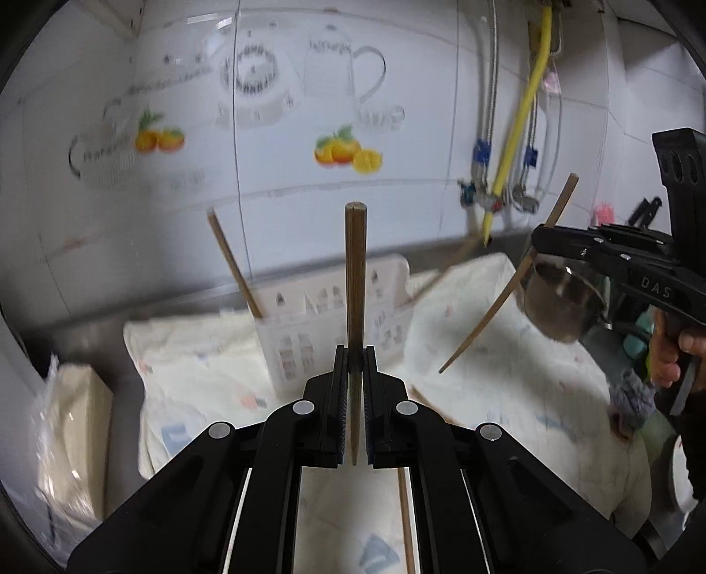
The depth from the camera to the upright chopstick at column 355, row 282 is 10.0cm.
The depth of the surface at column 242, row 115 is 25.1cm.
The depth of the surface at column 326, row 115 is 29.3cm.
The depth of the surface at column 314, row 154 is 31.6cm.
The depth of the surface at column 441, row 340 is 42.6cm.
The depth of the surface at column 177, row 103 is 20.5cm.
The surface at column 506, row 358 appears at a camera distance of 38.7cm.
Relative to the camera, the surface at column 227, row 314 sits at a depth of 33.1cm.
